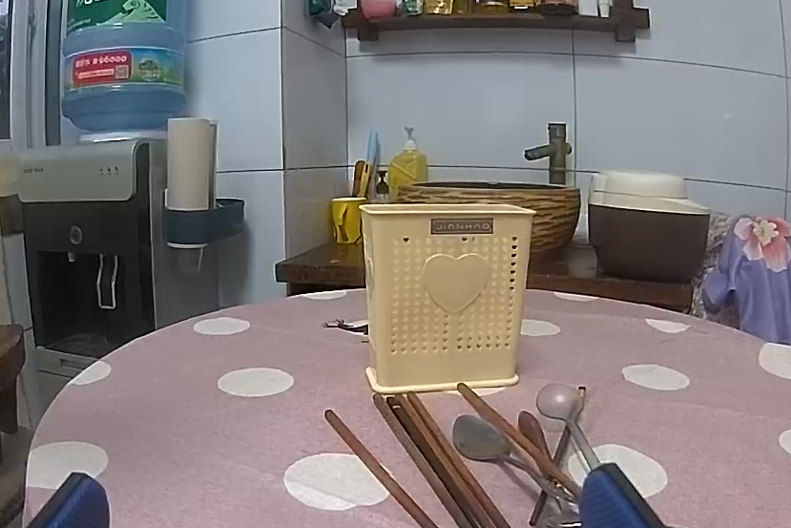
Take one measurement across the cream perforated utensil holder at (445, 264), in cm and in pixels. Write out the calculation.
Real size ≈ 13.6 cm
Edges: (367, 298), (523, 298)
Size in pixels = 523 - 367 = 156 px
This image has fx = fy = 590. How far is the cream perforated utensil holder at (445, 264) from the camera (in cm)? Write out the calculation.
Distance = focal length * real size / size in pixels = 590 * 13.6 / 156 = 51.4 cm
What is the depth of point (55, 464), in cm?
36.8
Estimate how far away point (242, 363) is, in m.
0.587
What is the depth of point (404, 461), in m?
0.386
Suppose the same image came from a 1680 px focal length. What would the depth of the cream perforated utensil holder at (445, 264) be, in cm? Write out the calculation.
Distance = focal length * real size / size in pixels = 1680 * 13.6 / 156 = 146.5 cm
